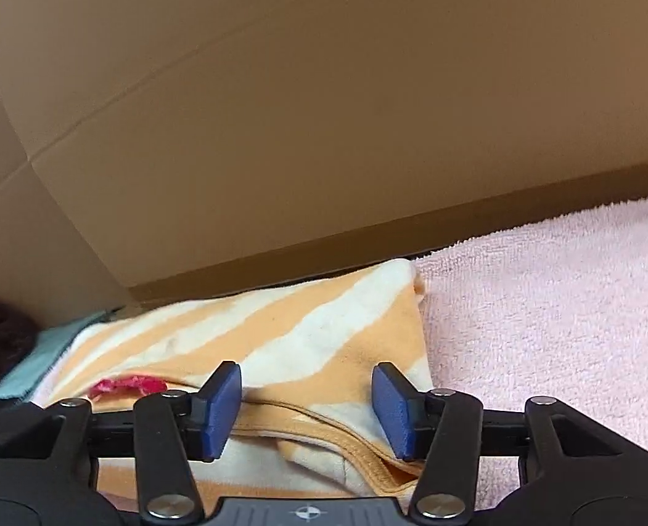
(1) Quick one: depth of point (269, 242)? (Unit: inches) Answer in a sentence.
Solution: Point (269, 242) is at a depth of 12.0 in.
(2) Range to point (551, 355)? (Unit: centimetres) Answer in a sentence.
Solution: Seen from the camera, point (551, 355) lies at a depth of 16.3 cm.
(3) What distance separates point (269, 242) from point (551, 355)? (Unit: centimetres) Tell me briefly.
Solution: Straight-line distance, point (269, 242) to point (551, 355): 19.5 cm.
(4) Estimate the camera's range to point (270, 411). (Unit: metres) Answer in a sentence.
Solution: Point (270, 411) has a depth from the camera of 0.128 m.
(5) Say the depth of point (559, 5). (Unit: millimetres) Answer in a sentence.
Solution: From the viewpoint of this photo, point (559, 5) is 175 mm away.
